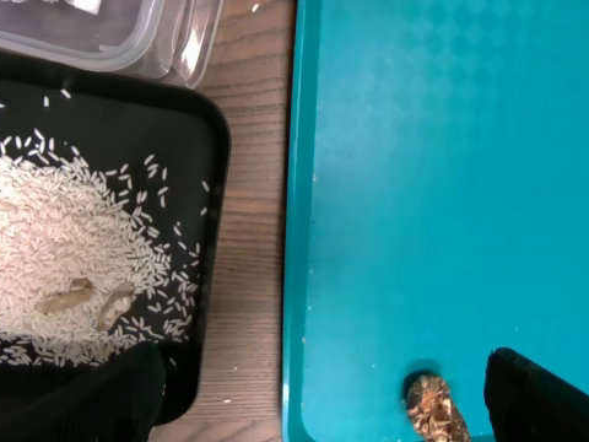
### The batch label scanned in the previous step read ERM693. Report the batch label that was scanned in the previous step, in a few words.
ERM693

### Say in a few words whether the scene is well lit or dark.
well lit

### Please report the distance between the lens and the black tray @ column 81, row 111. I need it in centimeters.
It's roughly 23.1 centimeters from the lens.

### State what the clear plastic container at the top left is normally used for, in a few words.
storing food or small items

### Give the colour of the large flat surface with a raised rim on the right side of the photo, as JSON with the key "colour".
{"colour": "blue"}

